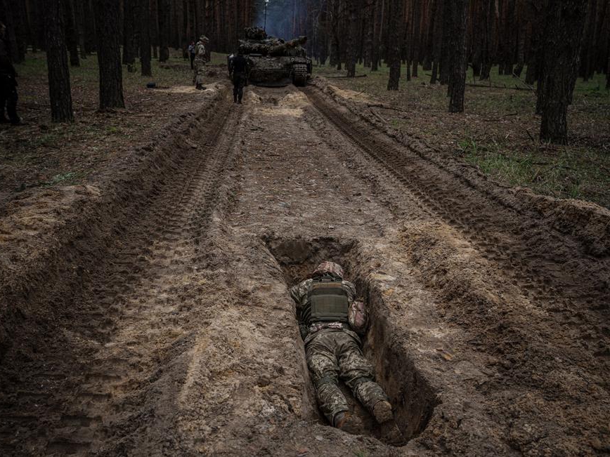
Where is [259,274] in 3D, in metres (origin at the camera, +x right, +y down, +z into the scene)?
(-0.45, 0.46, 4.51)

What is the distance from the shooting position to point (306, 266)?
17.4 feet

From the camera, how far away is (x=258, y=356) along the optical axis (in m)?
3.34

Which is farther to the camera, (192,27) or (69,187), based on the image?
(192,27)

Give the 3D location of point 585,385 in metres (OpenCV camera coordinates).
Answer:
(1.84, 1.03, 2.93)

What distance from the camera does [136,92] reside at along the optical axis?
15.0 metres

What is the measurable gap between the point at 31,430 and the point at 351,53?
24780mm

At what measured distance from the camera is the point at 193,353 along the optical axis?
314 cm

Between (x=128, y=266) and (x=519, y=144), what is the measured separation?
7.43 metres

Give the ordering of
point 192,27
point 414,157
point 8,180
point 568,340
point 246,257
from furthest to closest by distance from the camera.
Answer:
point 192,27, point 414,157, point 8,180, point 246,257, point 568,340

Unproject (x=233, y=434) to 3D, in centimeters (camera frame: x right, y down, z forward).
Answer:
(-41, 118, 258)

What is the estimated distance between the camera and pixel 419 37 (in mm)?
34072

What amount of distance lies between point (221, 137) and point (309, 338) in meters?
6.83

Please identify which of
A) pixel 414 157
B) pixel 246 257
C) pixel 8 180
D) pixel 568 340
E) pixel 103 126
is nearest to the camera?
pixel 568 340

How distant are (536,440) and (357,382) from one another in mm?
1449

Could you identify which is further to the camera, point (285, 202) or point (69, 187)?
point (285, 202)

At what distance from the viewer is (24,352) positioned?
318cm

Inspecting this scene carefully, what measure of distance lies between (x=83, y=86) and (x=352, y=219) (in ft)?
43.8

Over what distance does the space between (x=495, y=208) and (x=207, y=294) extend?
3.69m

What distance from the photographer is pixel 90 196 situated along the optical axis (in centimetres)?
520

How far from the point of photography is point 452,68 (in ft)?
41.5

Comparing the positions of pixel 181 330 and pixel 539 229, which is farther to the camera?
pixel 539 229

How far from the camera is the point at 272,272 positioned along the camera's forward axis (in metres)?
4.64
